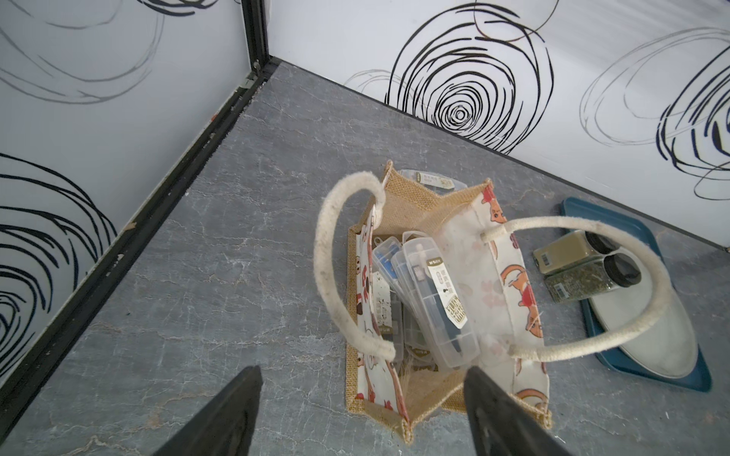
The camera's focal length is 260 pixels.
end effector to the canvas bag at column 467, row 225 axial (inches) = 8
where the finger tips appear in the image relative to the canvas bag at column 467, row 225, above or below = below
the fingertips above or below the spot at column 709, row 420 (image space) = above
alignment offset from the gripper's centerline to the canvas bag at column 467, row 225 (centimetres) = 12 to the right, 4 down
